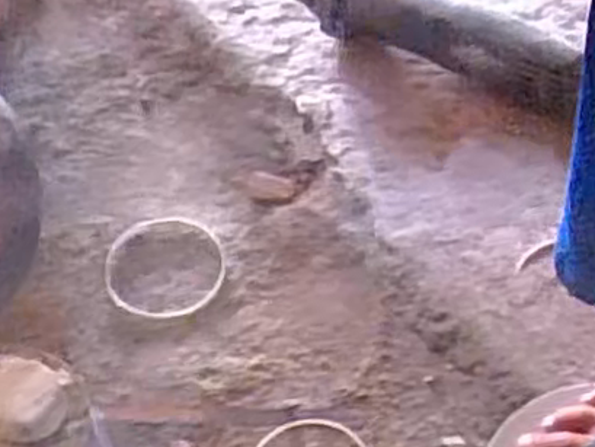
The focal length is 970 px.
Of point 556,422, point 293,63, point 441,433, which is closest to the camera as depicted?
point 556,422

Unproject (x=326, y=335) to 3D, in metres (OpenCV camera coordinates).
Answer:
(0.021, 0.082, 0.704)

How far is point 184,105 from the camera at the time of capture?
2.850ft

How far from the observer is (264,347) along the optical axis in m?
0.70

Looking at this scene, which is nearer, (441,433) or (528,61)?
(441,433)

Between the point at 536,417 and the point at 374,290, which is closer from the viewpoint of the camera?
the point at 536,417

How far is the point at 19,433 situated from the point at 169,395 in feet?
0.45

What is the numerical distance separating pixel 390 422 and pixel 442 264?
0.12 meters

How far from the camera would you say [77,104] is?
0.88m

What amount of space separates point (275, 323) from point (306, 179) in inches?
5.21

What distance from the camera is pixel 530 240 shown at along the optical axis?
0.70 metres

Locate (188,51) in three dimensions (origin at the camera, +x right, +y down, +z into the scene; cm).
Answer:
(-9.8, -15.4, 89.2)

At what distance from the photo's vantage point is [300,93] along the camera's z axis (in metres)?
0.82

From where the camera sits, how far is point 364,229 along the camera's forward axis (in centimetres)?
73.6

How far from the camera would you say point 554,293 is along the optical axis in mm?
667

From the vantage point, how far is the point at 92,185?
82.1cm

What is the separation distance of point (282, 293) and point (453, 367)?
14.7cm

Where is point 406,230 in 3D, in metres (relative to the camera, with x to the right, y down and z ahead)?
(0.081, 0.005, 0.716)

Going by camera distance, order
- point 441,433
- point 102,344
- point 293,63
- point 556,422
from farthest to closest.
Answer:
point 293,63, point 102,344, point 441,433, point 556,422

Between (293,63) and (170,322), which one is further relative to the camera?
(293,63)

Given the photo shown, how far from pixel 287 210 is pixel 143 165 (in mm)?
139

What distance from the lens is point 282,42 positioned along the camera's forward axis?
0.86m

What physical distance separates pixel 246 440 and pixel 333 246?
17.0cm
